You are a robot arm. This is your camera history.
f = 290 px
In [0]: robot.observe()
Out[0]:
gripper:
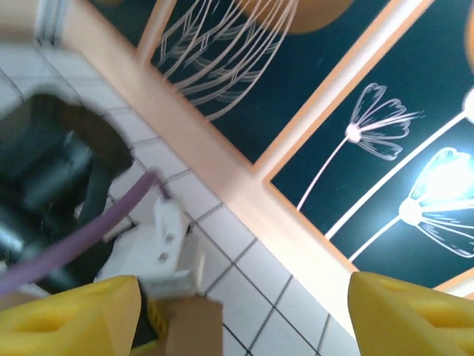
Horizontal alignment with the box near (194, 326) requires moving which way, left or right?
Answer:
left
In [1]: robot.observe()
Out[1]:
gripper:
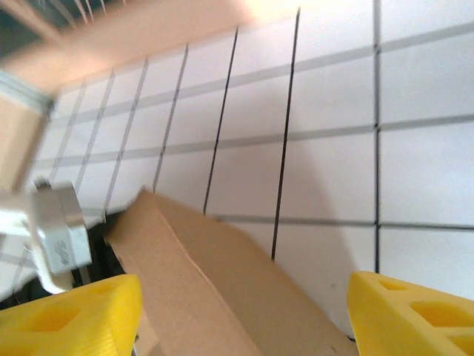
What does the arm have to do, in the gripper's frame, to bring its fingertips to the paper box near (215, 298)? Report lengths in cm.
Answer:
1.3 cm to the left, then 5.4 cm down, then 4.4 cm forward
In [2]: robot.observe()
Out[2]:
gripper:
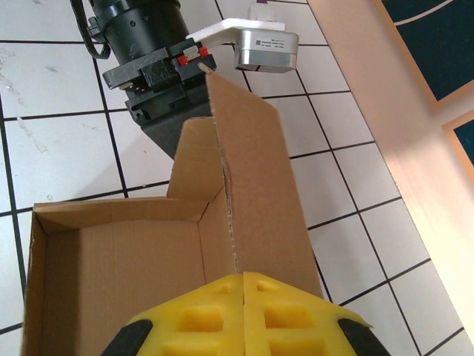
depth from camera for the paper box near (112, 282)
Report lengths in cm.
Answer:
approx. 27.7 cm
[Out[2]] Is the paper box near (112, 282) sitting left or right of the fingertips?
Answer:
left
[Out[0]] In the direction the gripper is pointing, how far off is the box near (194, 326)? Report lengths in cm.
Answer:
approx. 8.9 cm
